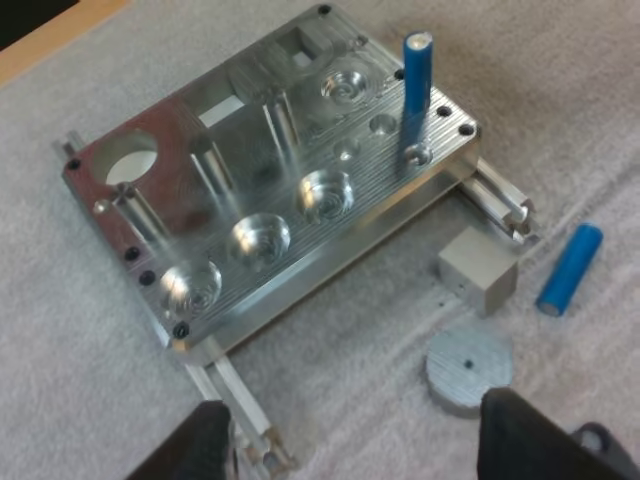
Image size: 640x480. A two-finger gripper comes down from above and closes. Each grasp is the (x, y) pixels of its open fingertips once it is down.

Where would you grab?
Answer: [[189, 188], [242, 161]]

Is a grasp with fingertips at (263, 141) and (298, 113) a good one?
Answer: Yes

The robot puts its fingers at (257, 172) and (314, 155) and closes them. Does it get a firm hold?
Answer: No

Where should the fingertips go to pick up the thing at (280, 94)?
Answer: [[255, 138], [310, 120]]

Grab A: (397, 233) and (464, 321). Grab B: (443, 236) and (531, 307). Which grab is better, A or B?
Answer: B

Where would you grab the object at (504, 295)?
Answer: [[425, 286], [529, 276]]

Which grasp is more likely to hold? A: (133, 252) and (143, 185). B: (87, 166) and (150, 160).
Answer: A

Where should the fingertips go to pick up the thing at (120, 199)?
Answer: [[137, 242], [146, 194]]

